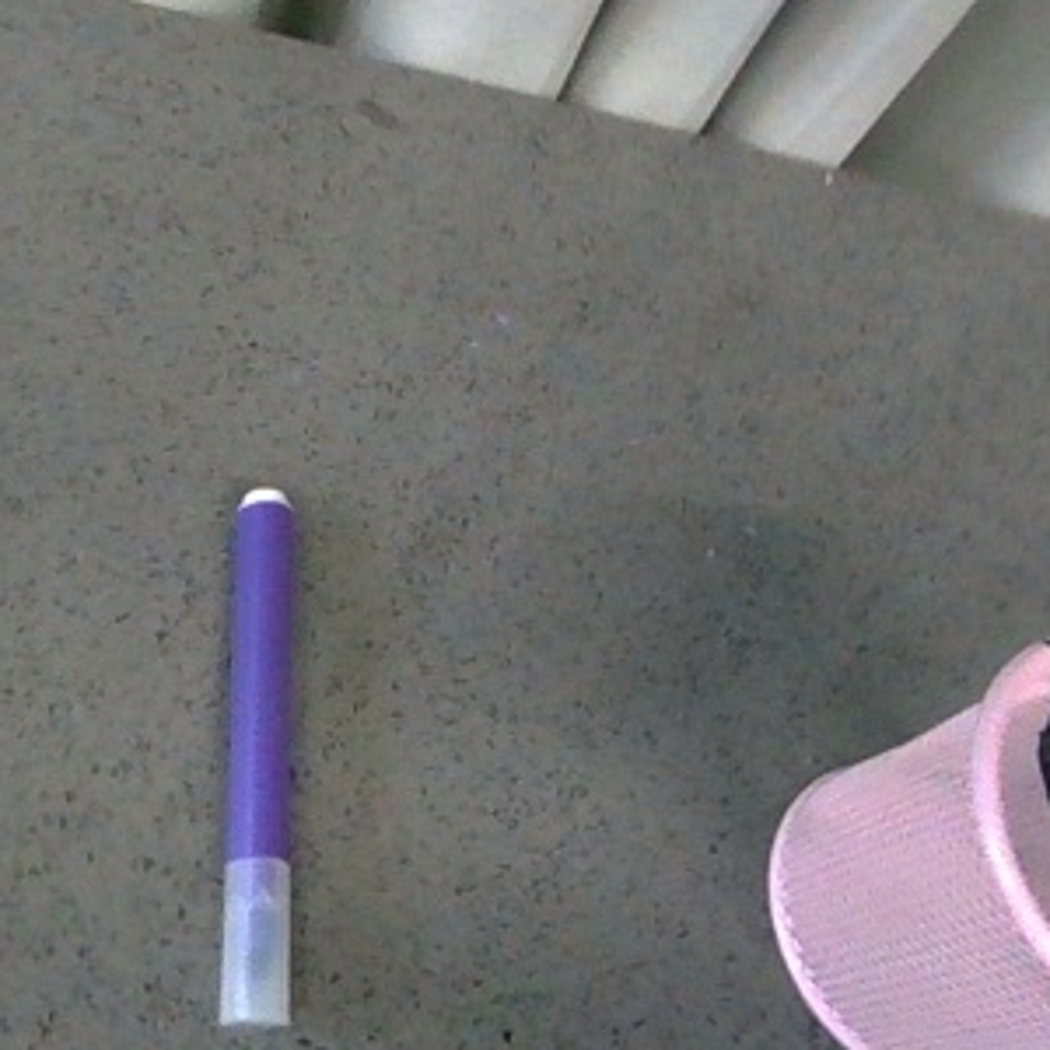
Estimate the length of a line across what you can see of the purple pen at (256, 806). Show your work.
Actual span: about 13.1 cm
Edges: (255, 1024), (259, 492)
Span in the image = sqrt((259 - 255)^2 + (1024 - 492)^2) = 532 px
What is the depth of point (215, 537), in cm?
37.9
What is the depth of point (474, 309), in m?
0.446
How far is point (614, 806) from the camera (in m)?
0.366
